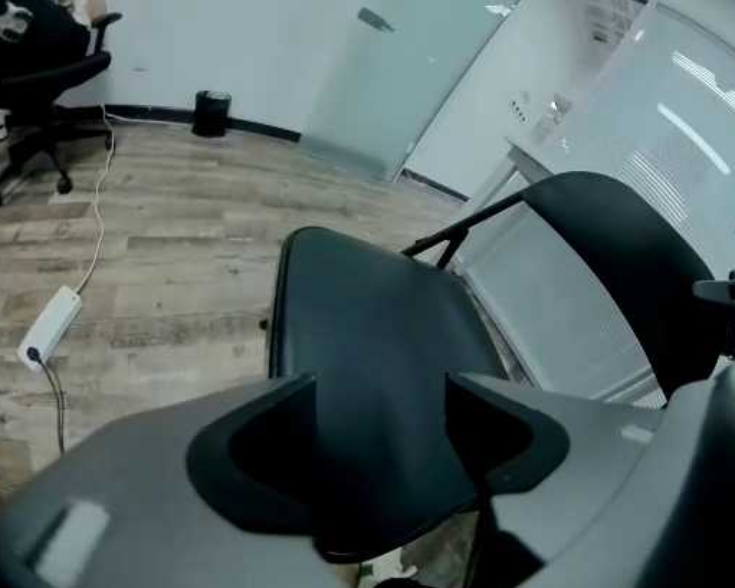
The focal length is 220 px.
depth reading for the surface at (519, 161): 0.55 meters.
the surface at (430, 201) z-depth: 2.06 meters.
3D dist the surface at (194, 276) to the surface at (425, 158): 2.35 meters.
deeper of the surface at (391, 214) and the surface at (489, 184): The surface at (391, 214).
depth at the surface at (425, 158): 2.04 meters.
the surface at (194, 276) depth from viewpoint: 0.57 meters.
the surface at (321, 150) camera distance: 1.38 meters.
